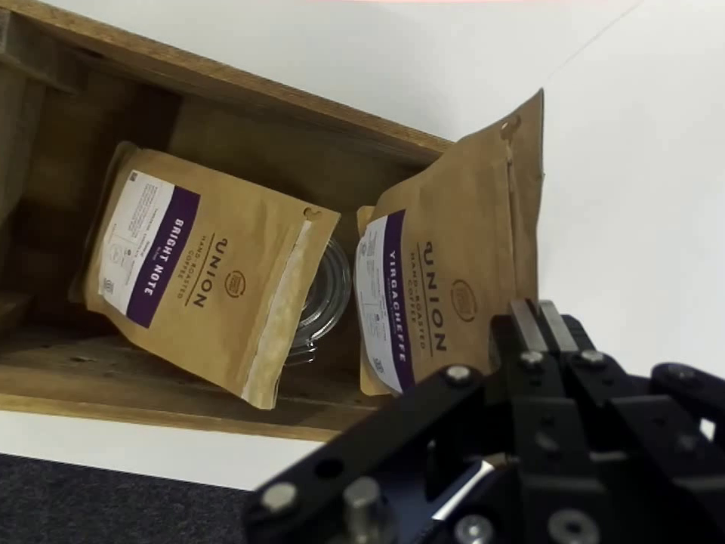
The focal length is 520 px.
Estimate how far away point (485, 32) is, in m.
0.491
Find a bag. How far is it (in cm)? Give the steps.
Location: (205, 244)
Edge pixels: (166, 359), (229, 176)
Span in the image = √((229 − 166)² + (359 − 176)²) = 194 px
True span ≈ 12.5 cm
Depth = focal length × true span / span in the image = 520 × 12.5 / 194 = 33.5 cm
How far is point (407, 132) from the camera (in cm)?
33.7
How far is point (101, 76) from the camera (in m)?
0.393
